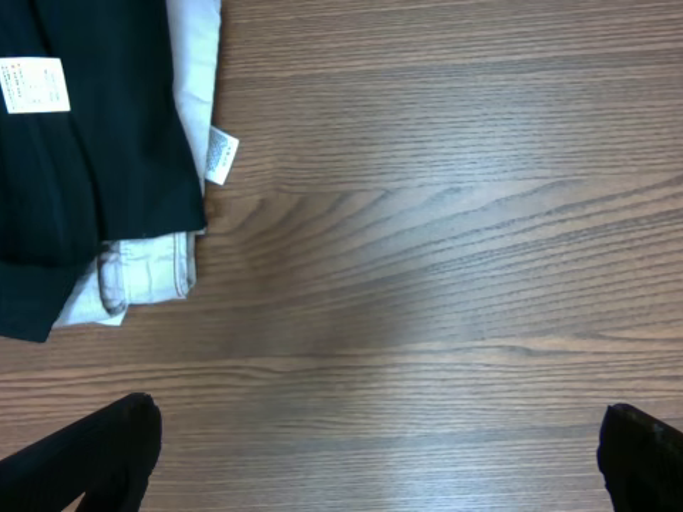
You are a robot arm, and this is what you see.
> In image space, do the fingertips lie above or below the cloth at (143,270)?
In the shot, the fingertips are below the cloth at (143,270).
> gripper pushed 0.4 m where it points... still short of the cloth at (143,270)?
no
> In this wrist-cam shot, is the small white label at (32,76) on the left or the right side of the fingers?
Left for the small white label at (32,76).
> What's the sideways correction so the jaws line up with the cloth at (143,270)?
For the cloth at (143,270): 15.0 cm left.
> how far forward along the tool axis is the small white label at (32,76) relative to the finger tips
About 17.4 cm.
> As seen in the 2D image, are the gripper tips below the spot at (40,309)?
Yes.
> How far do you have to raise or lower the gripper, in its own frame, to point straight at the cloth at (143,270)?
Go 6.2 cm down.
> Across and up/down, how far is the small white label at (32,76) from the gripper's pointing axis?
Move 17.5 cm left and 5.3 cm up.
